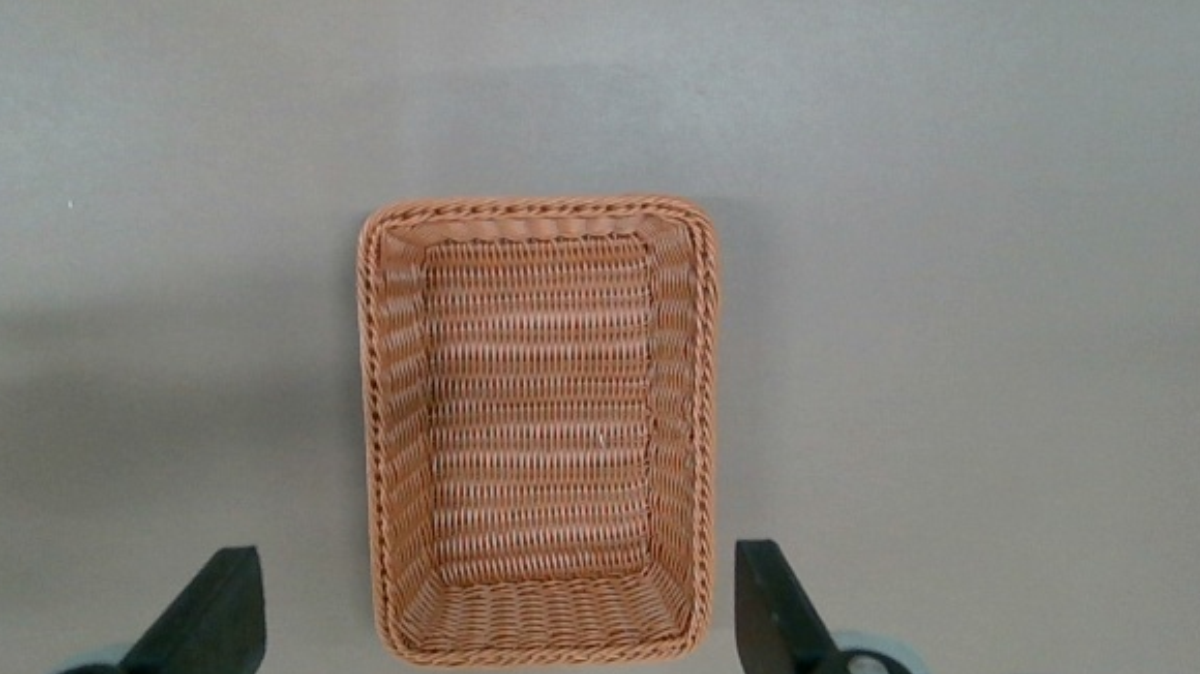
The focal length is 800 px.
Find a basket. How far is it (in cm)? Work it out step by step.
Location: (536, 333)
Edge pixels: (536, 198), (543, 661)
Apparent size = √((543 - 536)² + (661 - 198)²) = 463 px
Real size ≈ 33.1 cm
Distance from the camera = focal length × real size / apparent size = 800 × 33.1 / 463 = 57.2 cm
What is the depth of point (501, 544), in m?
0.62
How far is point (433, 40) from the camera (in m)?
0.58
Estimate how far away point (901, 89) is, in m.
0.58
